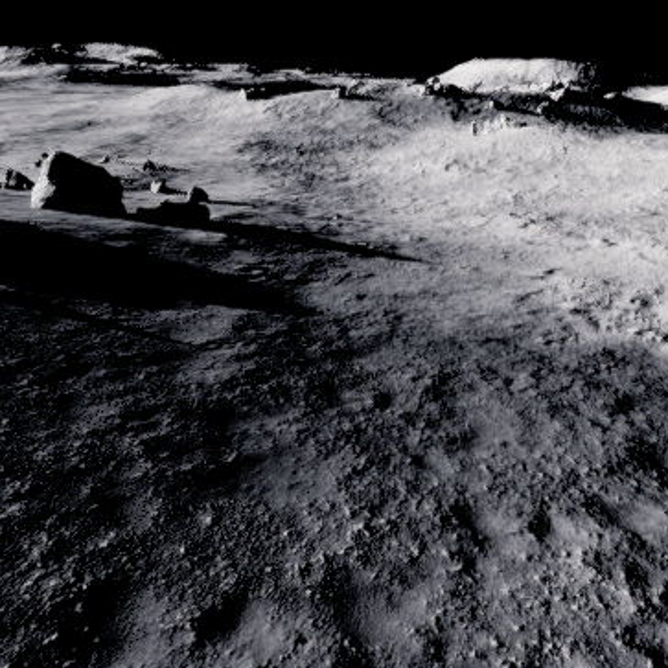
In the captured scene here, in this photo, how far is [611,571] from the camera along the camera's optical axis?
680cm

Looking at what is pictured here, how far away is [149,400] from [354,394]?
137 inches

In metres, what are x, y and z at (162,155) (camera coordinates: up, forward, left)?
(23.69, 78.77, 21.95)

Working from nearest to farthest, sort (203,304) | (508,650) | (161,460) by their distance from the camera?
(508,650)
(161,460)
(203,304)

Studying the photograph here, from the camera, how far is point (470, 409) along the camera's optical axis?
11032mm

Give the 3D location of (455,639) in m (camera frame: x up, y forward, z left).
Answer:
(-2.84, 5.73, -1.18)

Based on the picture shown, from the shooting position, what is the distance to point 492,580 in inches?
259

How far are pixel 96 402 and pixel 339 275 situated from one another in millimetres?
12031

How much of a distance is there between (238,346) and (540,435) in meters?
6.28

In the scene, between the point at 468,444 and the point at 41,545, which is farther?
the point at 468,444

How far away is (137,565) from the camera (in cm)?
625

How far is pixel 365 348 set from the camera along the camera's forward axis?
1366cm

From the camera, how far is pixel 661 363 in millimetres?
14301

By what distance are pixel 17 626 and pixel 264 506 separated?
2710mm

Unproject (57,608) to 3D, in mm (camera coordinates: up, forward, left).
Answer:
(-2288, 5630, 2289)

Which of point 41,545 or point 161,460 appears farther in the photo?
point 161,460

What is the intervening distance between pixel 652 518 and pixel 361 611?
14.9 feet

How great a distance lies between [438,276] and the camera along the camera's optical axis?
72.1 ft

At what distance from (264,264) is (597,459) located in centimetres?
1370

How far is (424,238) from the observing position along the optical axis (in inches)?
1193

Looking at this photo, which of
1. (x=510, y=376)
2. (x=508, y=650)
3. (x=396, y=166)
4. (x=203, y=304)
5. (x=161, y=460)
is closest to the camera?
(x=508, y=650)

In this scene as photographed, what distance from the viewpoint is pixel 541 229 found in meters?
35.3

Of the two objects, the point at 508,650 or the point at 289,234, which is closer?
the point at 508,650
